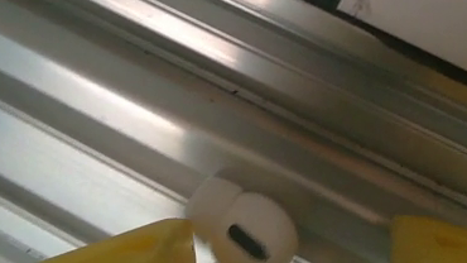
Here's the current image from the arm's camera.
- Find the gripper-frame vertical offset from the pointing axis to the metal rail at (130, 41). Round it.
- 0.03 meters up
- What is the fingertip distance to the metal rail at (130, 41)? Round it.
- approximately 0.05 meters
